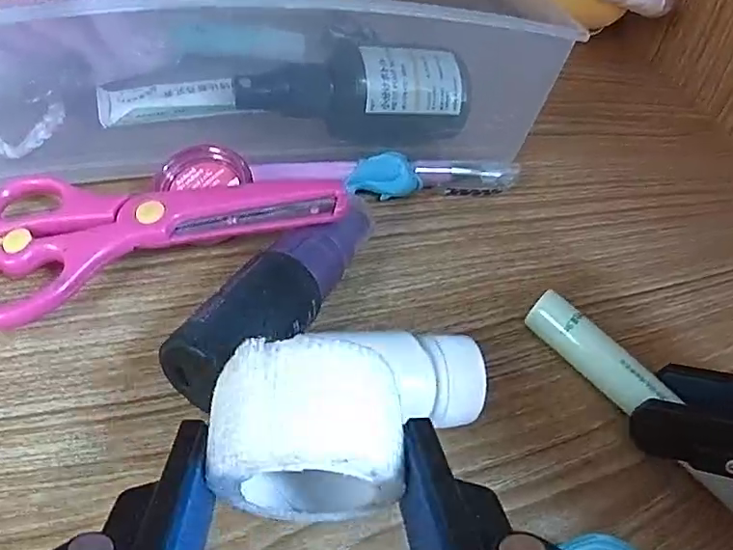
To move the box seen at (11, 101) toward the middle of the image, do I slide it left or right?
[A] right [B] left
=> A
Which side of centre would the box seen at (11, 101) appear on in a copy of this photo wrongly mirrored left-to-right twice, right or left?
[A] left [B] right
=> A
